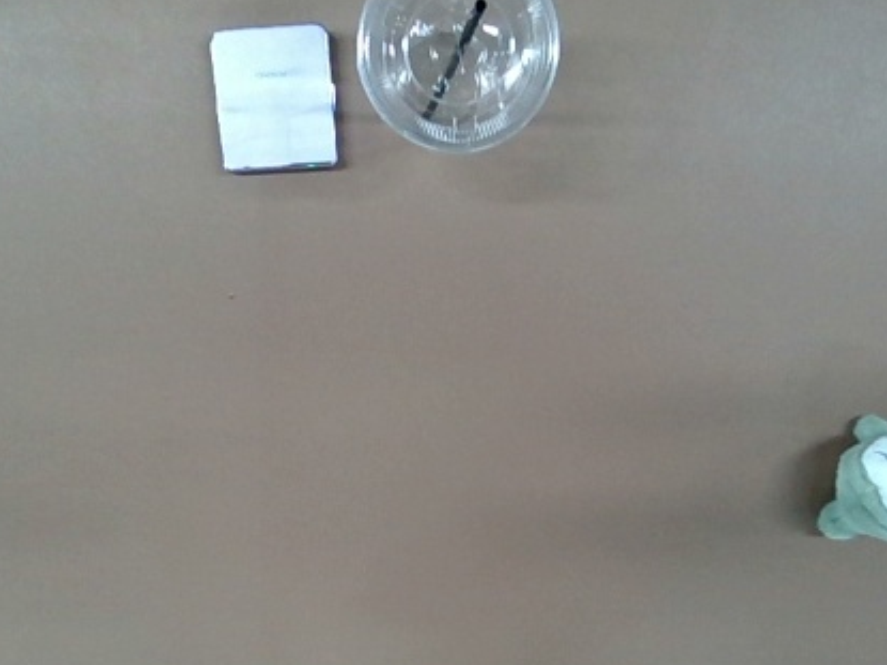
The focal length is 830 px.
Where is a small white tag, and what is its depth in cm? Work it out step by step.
Pixel: (274, 88)
Endpoints: (270, 28), (279, 169)
Span in the image = √((279 − 270)² + (169 − 28)²) = 141 px
Physical span ≈ 8.6 cm
Depth = focal length × physical span ÷ span in the image = 830 × 8.6 ÷ 141 = 50.6 cm
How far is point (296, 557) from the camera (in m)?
0.632
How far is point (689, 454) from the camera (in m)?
0.607
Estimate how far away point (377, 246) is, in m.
0.569
